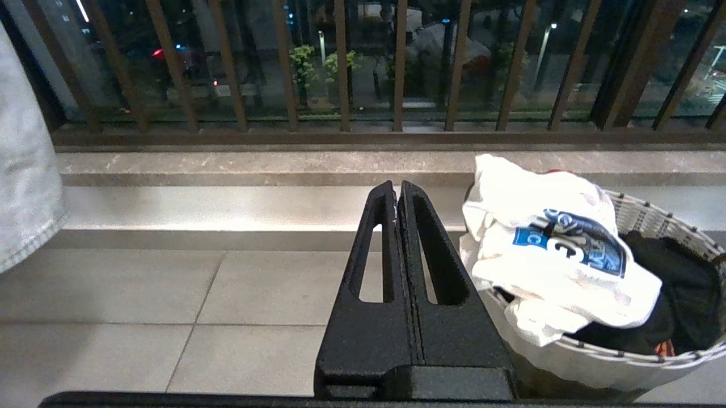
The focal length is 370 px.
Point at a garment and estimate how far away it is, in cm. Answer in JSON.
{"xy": [543, 250], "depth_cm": 49.6}
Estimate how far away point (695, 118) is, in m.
0.91
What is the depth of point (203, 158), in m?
0.91
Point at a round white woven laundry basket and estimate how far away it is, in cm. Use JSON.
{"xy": [568, 370], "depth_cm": 50.5}
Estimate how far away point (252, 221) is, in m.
1.01
